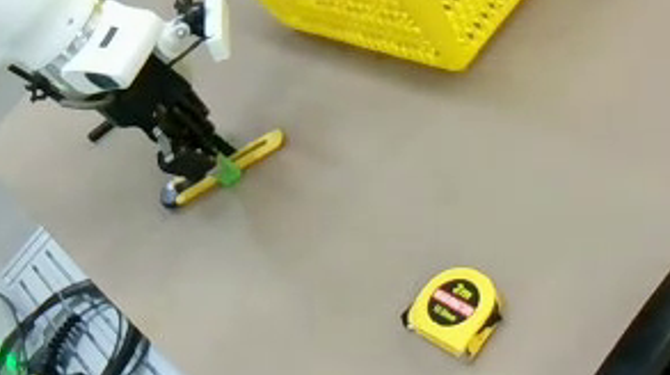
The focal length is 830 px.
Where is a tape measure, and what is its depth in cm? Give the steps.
Pixel: (456, 312)
Opposite edges: (433, 344), (482, 274)
Apparent span = sqrt((482 - 433)^2 + (344 - 274)^2) = 85 px
Physical span ≈ 5.9 cm
Depth = focal length * physical span / apparent span = 830 * 5.9 / 85 = 57.6 cm
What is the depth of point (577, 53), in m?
0.70
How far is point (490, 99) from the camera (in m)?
0.71
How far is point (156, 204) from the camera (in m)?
0.84
